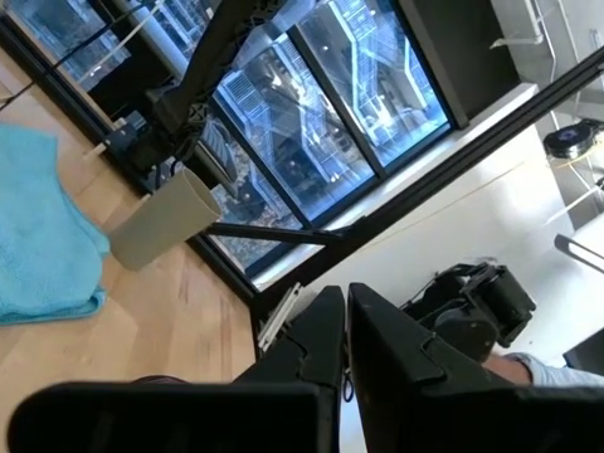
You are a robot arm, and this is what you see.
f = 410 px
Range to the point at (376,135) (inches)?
I'd estimate 133 inches.
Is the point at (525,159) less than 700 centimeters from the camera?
yes
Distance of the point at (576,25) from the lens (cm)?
It's about 271 centimeters away.
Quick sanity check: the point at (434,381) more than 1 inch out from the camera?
yes
